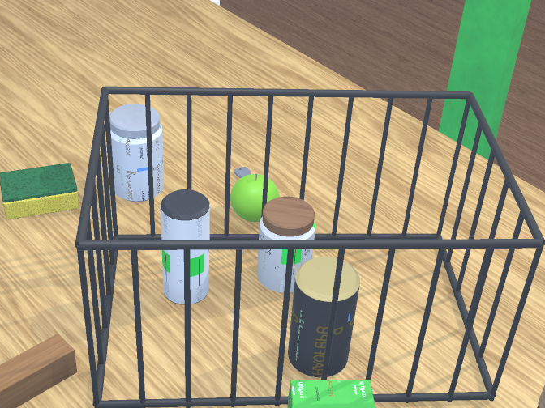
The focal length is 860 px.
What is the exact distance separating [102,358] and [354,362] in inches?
10.66

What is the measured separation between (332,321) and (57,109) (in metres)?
0.677

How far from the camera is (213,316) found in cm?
99.0

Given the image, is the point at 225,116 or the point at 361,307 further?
the point at 225,116

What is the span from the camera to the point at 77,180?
1.180m

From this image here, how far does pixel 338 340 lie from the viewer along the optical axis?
2.920 ft

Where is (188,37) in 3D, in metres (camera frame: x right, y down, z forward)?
(-0.148, -0.294, 1.527)

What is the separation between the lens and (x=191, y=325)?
38.48 inches

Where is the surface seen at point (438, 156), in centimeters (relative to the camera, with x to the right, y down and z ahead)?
(24.5, -7.0, 127.4)

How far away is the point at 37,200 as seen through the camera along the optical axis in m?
1.101

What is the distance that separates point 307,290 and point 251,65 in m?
0.685

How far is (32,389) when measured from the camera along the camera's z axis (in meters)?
0.878

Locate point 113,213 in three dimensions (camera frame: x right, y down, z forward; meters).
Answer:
(-0.192, 0.011, 1.053)

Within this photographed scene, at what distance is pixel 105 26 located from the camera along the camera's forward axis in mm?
1543

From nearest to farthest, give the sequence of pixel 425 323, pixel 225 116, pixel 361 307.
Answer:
pixel 425 323, pixel 361 307, pixel 225 116

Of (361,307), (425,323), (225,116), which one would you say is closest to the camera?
(425,323)

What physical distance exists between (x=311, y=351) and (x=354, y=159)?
1.397 feet

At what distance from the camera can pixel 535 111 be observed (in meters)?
2.771

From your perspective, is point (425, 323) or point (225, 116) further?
point (225, 116)

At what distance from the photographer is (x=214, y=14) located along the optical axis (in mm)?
1604

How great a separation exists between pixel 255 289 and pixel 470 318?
0.946 ft

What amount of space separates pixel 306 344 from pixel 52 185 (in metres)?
0.419
